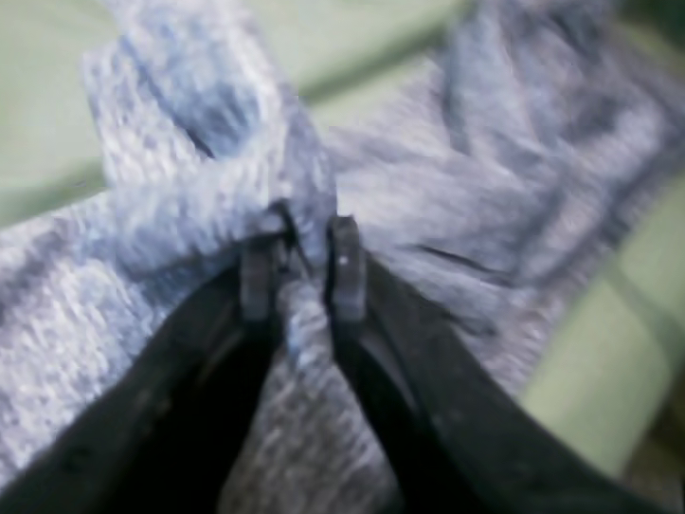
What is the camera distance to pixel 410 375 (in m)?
0.071

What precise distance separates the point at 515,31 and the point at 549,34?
2.7 cm

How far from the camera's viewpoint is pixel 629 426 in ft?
0.696

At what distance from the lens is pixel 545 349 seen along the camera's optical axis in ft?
0.698

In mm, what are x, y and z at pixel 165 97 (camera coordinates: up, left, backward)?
(36, 40, -116)

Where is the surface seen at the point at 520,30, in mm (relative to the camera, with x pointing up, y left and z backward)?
(107, -84, -258)

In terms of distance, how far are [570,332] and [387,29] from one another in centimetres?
16.6

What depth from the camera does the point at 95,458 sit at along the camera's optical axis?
58mm

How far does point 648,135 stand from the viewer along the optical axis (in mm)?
280

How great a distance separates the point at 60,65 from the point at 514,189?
184 mm

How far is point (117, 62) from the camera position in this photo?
11.5 centimetres

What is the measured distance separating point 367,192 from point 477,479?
0.151 m

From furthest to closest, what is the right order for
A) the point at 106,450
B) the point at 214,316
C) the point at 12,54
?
1. the point at 12,54
2. the point at 214,316
3. the point at 106,450

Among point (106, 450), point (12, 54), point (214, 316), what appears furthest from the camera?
point (12, 54)

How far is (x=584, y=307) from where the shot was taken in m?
0.229

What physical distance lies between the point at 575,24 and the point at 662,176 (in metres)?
0.090

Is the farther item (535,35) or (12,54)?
(535,35)

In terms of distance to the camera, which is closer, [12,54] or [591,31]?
[12,54]

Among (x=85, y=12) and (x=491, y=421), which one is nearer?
(x=491, y=421)

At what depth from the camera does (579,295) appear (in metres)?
0.231

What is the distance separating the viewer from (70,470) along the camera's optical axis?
0.185ft

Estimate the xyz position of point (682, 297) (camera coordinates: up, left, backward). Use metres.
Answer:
(-0.020, -0.160, -0.253)

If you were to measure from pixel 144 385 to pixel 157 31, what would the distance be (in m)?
0.083
